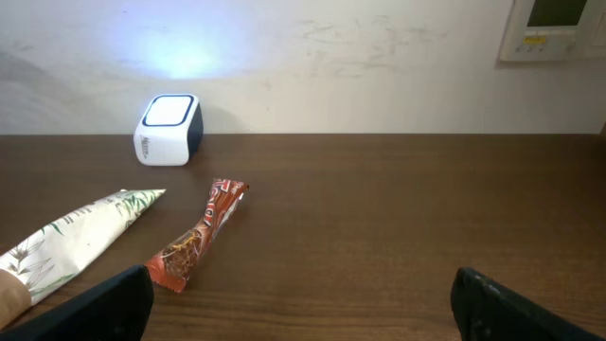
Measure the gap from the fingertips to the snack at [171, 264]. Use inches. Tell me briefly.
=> The fingertips are 10.0in from the snack at [171, 264].
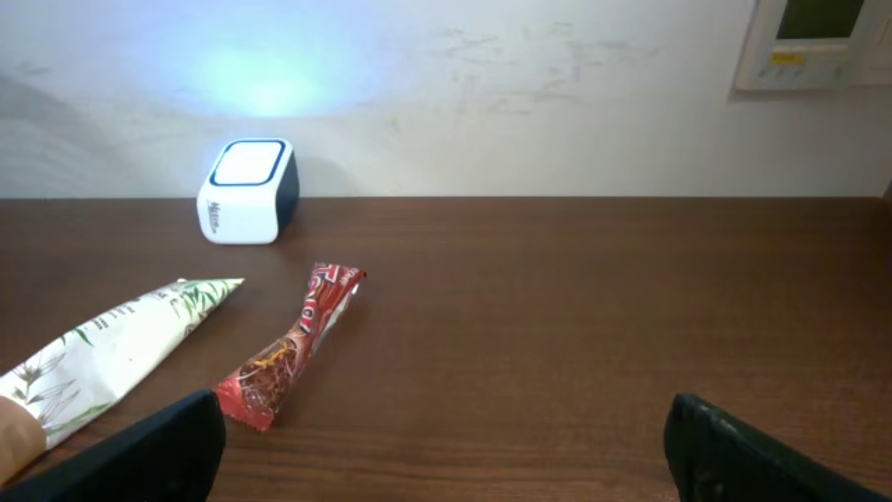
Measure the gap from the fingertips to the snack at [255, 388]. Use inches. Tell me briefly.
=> The fingertips are 10.0in from the snack at [255, 388].
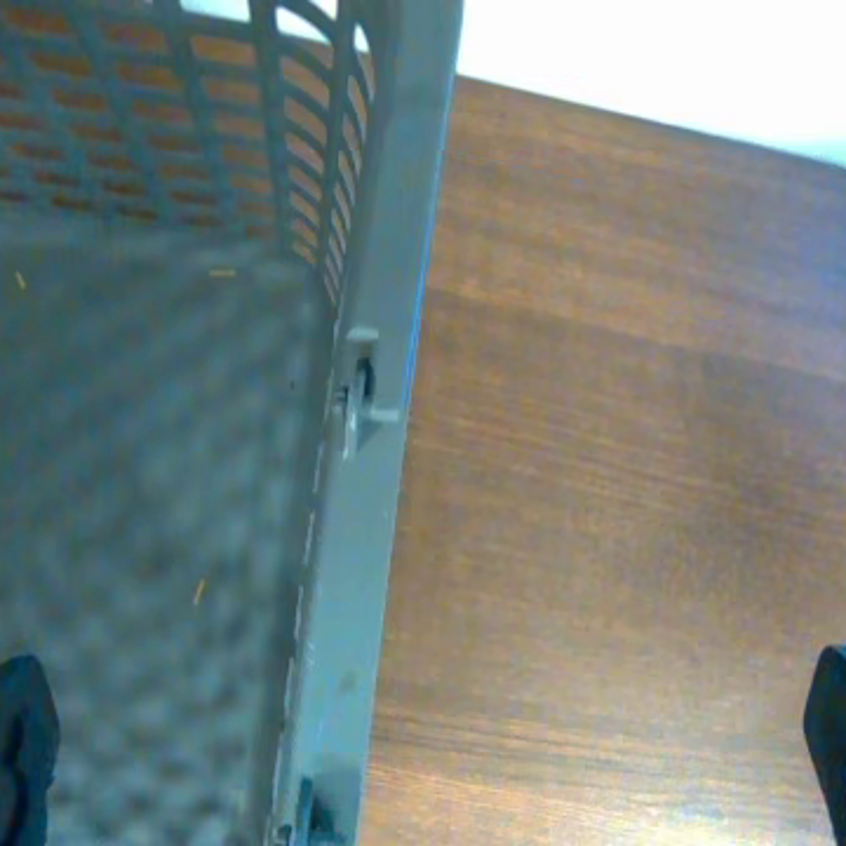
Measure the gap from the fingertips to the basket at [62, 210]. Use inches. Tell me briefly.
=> The fingertips are 17.0in from the basket at [62, 210].
